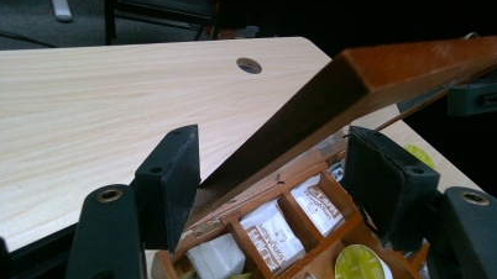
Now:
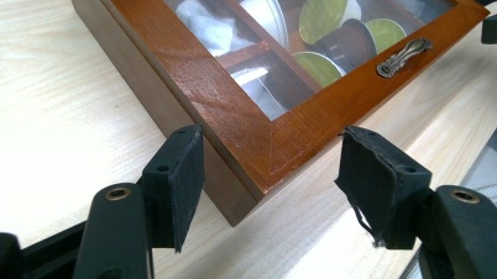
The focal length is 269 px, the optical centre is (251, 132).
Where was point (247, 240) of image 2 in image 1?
out of view
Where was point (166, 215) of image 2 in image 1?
on the gripper
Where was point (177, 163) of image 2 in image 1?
on the gripper
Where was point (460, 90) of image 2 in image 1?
out of view
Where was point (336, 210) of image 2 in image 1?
out of view
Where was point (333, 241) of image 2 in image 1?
out of view
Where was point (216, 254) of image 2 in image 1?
out of view
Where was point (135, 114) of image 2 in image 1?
out of view
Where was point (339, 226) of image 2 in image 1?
out of view
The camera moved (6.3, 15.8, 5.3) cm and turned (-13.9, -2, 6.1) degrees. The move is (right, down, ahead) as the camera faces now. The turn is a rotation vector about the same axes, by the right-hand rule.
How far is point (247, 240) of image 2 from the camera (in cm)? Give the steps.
Same point in image 1: out of view, so can't triangulate
Depth ≈ 14.5 cm
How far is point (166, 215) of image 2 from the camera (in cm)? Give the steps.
Same point in image 1: it moves with the camera, so can't triangulate
Depth ≈ 7.1 cm
